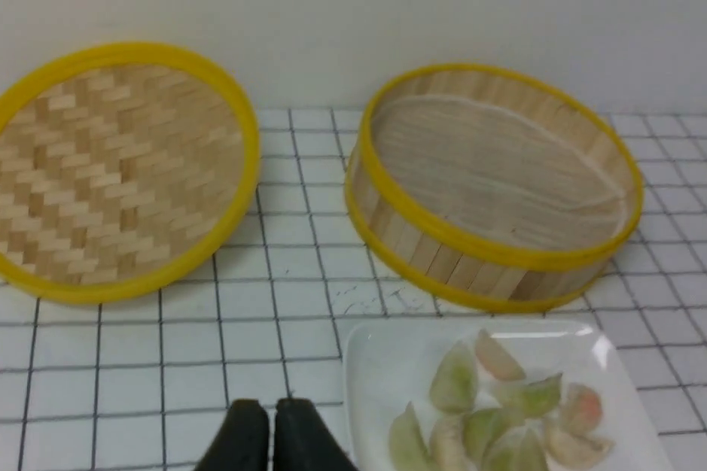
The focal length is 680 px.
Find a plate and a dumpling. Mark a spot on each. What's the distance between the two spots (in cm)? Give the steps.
Plate: at (394, 350), depth: about 54.4 cm
Dumpling: at (455, 378), depth: about 52.7 cm
Offset across the image: about 4.7 cm
Depth offset = 54.4 - 52.7 = 1.7 cm
Total distance = sqrt(offset across the image^2 + depth offset^2) = sqrt(4.7^2 + 1.7^2) = 5.0 cm
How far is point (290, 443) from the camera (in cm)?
10.0
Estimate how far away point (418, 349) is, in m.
0.55
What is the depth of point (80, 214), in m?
0.59
